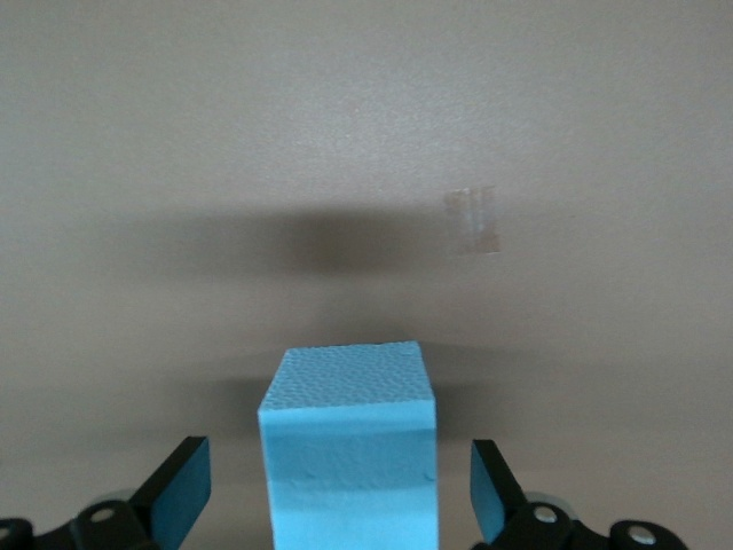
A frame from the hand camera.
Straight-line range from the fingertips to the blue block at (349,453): 1.9 centimetres.
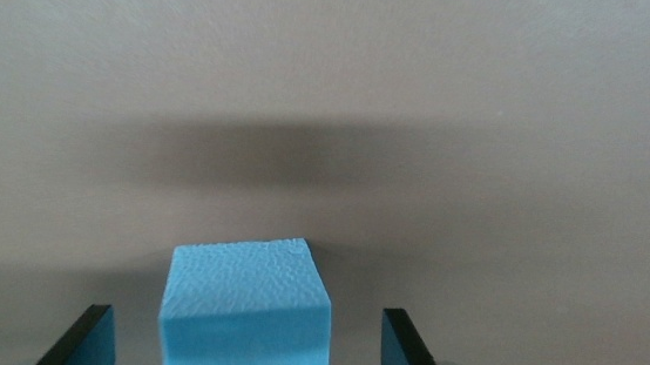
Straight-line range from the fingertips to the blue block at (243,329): 1.0 centimetres.
